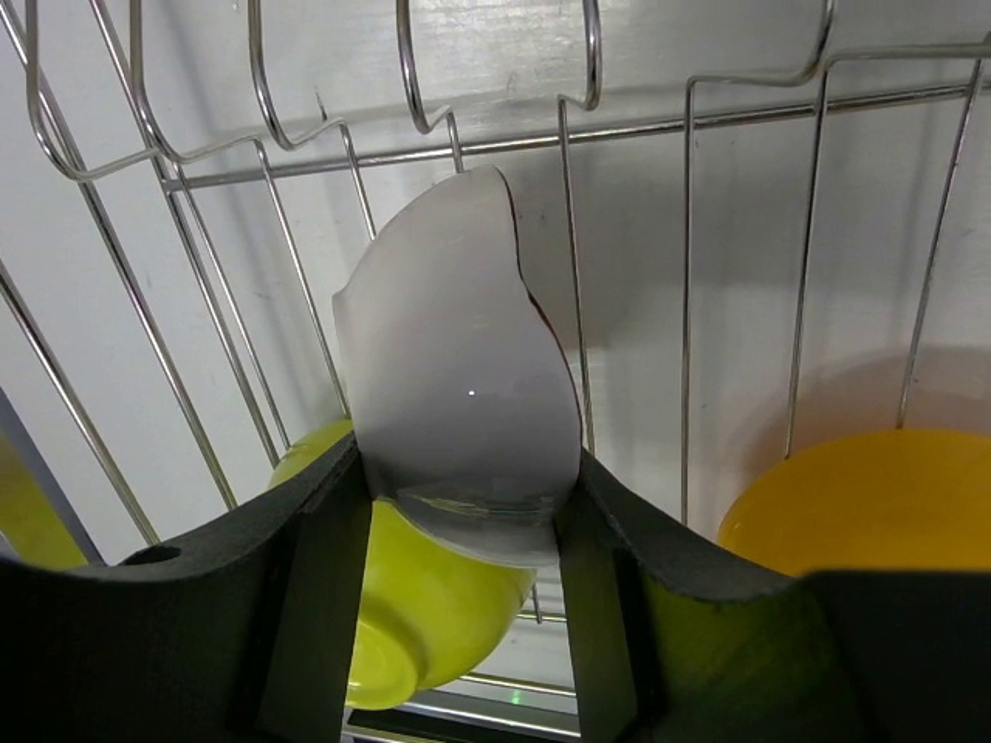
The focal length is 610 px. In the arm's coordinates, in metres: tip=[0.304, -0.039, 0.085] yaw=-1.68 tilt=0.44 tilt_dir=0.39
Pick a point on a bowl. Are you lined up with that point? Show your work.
Bowl: at (462, 398)
Spot straight below the gripper: (469, 447)
Gap right in the picture ≈ 0.004 m
Gap up in the picture ≈ 0.026 m
Picture right, in the arm's axes = (cos(yaw), sin(yaw)) = (cos(-1.68), sin(-1.68)) = (-0.109, -0.994)
Picture up, in the arm's axes = (-sin(yaw), cos(yaw)) = (0.994, -0.109)
Move = gap right · picture right + gap up · picture up = 0.004 · (-0.109, -0.994) + 0.026 · (0.994, -0.109) = (0.025, -0.007) m
Target = tip + move = (0.304, -0.039) + (0.025, -0.007) = (0.329, -0.046) m
Length of the move = √(0.025² + (-0.007)²) = 0.026 m
Lined up (within 0.02 m)? 0.026 ≥ 0.02, so no
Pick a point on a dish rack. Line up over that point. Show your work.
Dish rack: at (180, 186)
Spot straight below the gripper: (469, 447)
Gap right in the picture ≈ -0.111 m
Gap up in the picture ≈ 0.047 m
Picture right, in the arm's axes = (cos(yaw), sin(yaw)) = (cos(-1.68), sin(-1.68)) = (-0.109, -0.994)
Picture up, in the arm's axes = (-sin(yaw), cos(yaw)) = (0.994, -0.109)
Move = gap right · picture right + gap up · picture up = -0.111 · (-0.109, -0.994) + 0.047 · (0.994, -0.109) = (0.059, 0.105) m
Target = tip + move = (0.304, -0.039) + (0.059, 0.105) = (0.363, 0.066) m
Length of the move = √(0.059² + 0.105²) = 0.120 m
Already lined up (within 0.02 m)? 0.120 ≥ 0.02, so no
